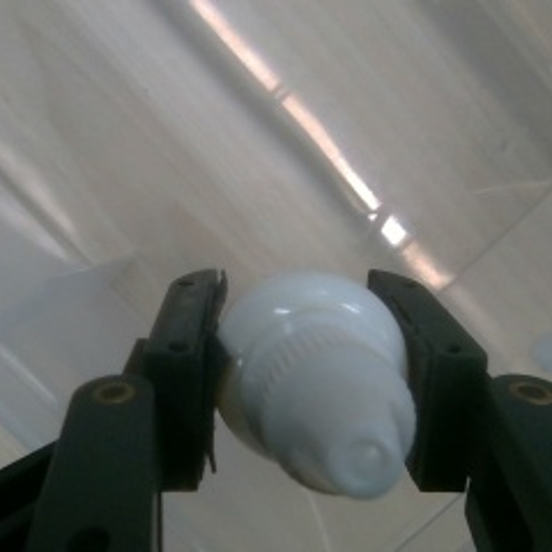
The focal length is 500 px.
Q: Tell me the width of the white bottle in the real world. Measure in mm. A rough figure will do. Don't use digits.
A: thirty millimetres
